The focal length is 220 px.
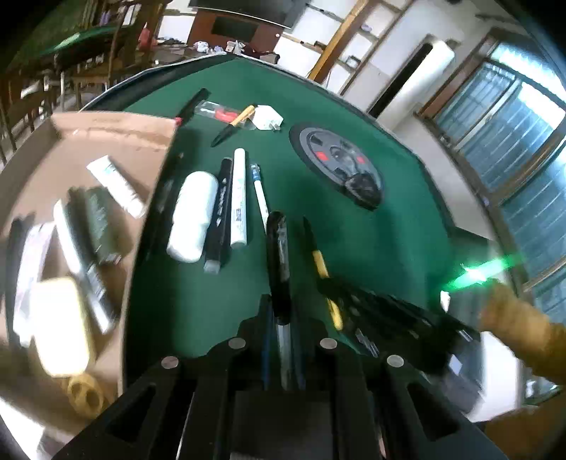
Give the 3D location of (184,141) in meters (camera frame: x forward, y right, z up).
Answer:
(0.248, -0.128, 0.137)

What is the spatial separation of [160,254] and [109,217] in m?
0.060

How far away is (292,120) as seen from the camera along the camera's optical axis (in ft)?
1.310

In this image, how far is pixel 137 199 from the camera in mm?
163

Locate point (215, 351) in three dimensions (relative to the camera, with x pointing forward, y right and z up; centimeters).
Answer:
(7.4, -2.5, -4.1)

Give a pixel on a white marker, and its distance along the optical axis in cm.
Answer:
(239, 198), 21.9 cm

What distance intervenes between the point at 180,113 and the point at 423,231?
20.91 inches

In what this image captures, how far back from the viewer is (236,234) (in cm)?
19.8

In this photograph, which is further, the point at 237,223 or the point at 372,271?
the point at 372,271

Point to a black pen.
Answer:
(278, 255)

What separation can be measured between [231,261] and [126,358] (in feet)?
0.419

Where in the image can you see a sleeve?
(524,336)

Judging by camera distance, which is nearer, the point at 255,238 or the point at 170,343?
the point at 170,343

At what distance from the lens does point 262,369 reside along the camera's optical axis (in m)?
0.071

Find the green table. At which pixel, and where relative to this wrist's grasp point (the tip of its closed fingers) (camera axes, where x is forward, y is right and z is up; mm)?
(407, 226), offset (254, 258, 69)

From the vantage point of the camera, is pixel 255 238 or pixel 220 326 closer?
pixel 220 326

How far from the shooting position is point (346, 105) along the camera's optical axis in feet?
2.108

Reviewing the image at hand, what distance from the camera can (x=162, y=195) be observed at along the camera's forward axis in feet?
0.623

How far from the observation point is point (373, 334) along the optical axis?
0.131 metres

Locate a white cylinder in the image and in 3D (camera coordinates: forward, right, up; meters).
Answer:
(193,216), at (0.170, -0.072, 0.023)

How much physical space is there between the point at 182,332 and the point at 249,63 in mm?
792

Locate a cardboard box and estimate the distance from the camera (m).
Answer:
(116,134), 0.188 m

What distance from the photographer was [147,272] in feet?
0.510
